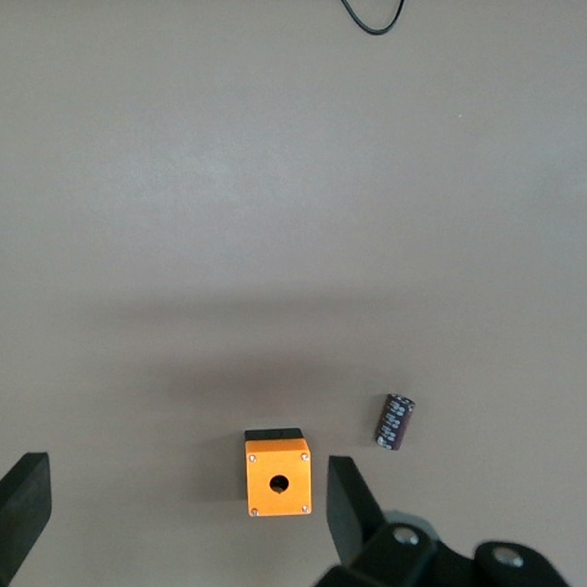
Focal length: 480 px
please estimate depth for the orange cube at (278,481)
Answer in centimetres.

The range from the camera to the orange cube at (278,481) is 54.3 cm.

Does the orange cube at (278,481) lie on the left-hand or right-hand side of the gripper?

For alignment with the orange cube at (278,481), the direction of travel is right.

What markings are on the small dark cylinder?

It has rows of small, pale printed markings on its side.

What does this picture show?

A robot gripper's black fingers reach in from the bottom of the view over a plain grey surface holding an orange and black box and a small dark cylinder, with a bit of black cable at the top.

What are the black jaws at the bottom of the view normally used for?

Gripping and picking up objects

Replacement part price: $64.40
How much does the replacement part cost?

$64.40

